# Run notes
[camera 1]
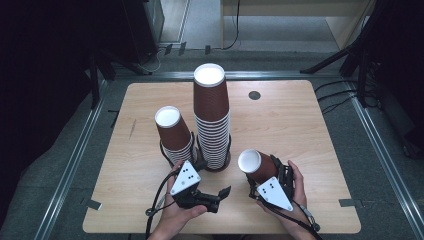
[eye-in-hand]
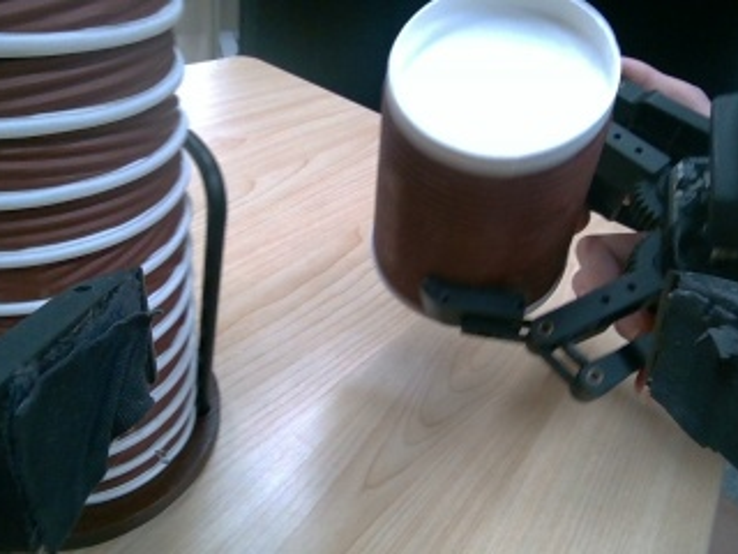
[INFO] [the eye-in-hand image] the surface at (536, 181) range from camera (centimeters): 15
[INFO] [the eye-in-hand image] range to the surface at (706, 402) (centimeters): 8
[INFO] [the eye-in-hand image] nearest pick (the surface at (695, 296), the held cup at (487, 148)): surface at (695, 296)
